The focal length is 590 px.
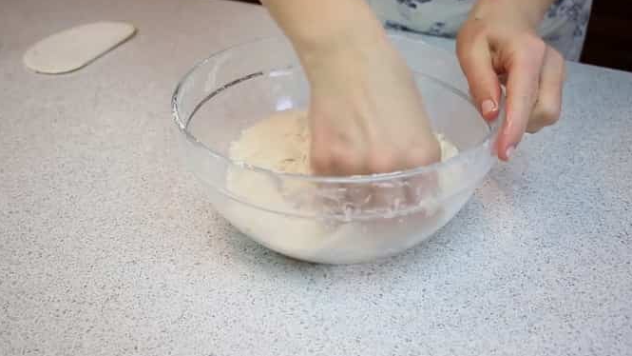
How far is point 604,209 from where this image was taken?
2.06 feet

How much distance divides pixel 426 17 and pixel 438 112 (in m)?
0.36

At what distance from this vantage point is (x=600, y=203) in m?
0.64

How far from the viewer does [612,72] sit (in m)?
0.89

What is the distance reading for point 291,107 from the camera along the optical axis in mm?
766

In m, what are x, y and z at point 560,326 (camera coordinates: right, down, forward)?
(0.20, 0.12, 0.50)

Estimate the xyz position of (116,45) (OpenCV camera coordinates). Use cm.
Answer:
(-33, -22, 98)

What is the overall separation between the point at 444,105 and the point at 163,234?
0.36 metres

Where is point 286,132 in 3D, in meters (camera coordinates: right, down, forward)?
(-0.03, -0.05, 0.65)

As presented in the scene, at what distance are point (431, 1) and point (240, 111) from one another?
1.42 feet

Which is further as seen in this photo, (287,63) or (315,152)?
(287,63)

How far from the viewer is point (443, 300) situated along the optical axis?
1.72ft

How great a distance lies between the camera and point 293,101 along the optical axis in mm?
770

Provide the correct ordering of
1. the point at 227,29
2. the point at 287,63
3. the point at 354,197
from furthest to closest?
the point at 227,29, the point at 287,63, the point at 354,197

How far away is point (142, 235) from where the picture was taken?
605 mm

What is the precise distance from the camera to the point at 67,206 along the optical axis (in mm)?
647

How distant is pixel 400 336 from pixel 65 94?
63 cm

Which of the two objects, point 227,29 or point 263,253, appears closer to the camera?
point 263,253

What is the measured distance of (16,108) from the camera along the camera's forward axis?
0.83 m

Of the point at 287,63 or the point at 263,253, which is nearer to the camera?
the point at 263,253

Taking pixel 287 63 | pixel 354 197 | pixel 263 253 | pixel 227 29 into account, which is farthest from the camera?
pixel 227 29

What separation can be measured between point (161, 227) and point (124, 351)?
6.4 inches

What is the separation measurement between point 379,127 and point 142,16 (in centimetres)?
73
